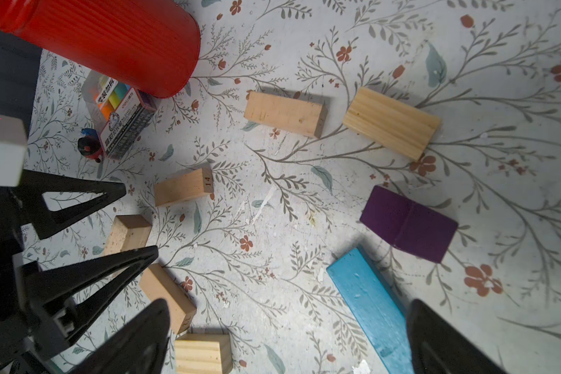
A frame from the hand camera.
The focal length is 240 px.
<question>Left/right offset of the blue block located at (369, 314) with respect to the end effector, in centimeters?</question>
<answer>right by 5.7 centimetres</answer>
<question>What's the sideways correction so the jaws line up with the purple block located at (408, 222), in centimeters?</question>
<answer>right by 7.4 centimetres</answer>
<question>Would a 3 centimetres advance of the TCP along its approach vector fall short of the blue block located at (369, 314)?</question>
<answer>yes</answer>
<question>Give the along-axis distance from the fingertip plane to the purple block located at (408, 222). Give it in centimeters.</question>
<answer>5.5 centimetres</answer>
